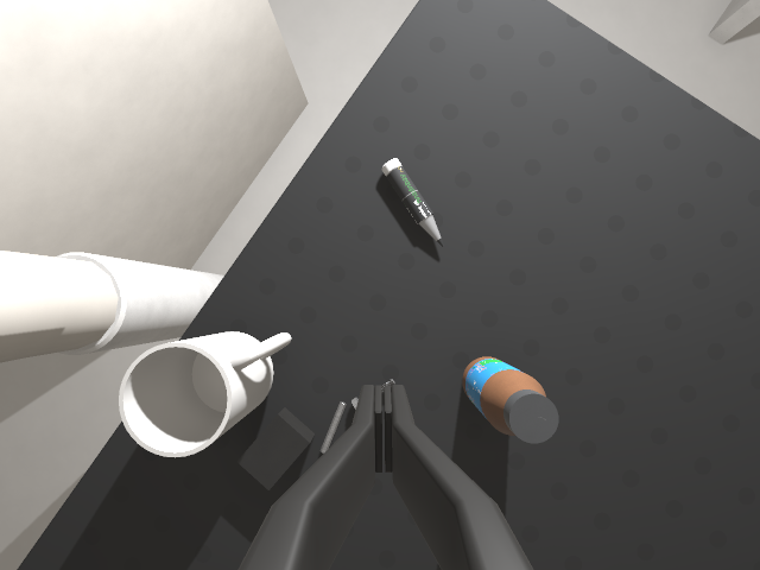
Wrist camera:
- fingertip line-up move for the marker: right by 2.6 cm, then up by 6.8 cm
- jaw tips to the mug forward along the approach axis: 21.0 cm
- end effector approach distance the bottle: 10.9 cm
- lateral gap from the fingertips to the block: left by 8.8 cm
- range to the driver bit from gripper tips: 24.3 cm
